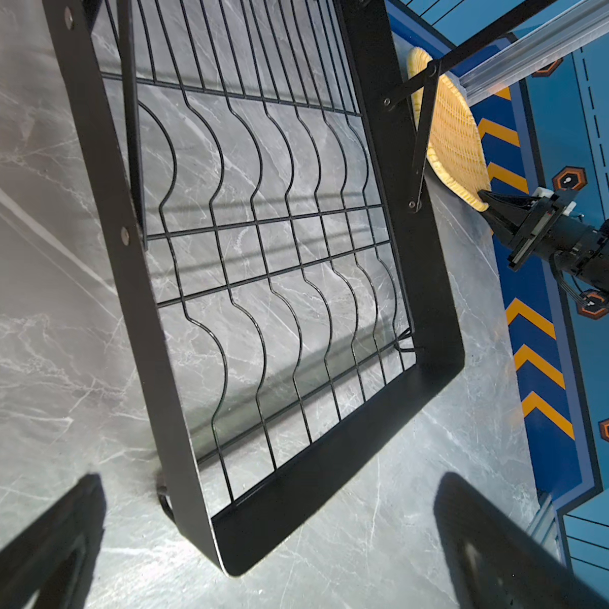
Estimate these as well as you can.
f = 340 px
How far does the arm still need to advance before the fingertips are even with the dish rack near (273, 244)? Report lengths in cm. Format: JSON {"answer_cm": 20.4}
